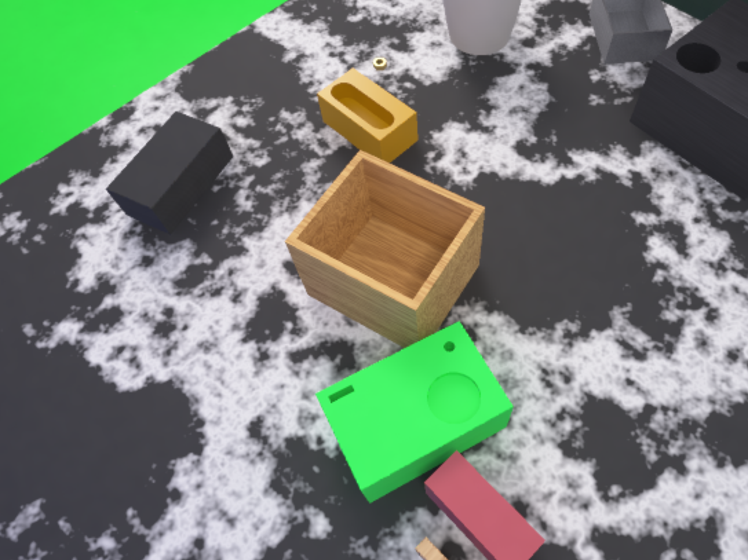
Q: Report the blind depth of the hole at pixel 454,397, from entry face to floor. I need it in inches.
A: about 0.2 inches
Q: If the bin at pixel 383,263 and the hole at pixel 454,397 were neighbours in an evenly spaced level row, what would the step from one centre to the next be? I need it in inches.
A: about 5.3 inches
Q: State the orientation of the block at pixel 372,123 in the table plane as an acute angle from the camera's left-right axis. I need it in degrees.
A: about 46°
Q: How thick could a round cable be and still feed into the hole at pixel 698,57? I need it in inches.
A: about 1.5 inches
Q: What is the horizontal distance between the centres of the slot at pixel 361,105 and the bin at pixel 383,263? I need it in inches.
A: about 6.8 inches
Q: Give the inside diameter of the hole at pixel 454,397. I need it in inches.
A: about 1.5 inches
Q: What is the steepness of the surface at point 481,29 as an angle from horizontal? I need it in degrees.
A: about 82°
